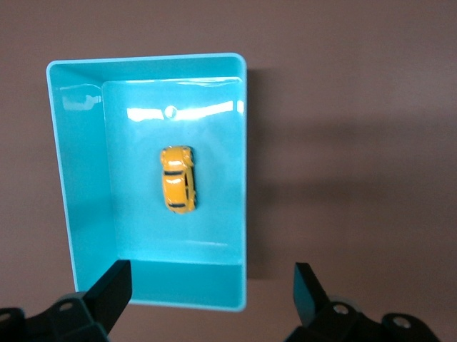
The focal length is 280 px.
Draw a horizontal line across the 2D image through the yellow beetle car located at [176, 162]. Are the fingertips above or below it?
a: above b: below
b
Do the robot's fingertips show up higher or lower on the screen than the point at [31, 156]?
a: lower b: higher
a
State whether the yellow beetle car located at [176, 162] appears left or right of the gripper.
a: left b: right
a
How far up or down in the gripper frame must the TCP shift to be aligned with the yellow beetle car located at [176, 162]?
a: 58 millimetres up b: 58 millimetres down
a
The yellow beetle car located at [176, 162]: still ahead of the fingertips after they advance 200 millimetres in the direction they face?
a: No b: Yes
b
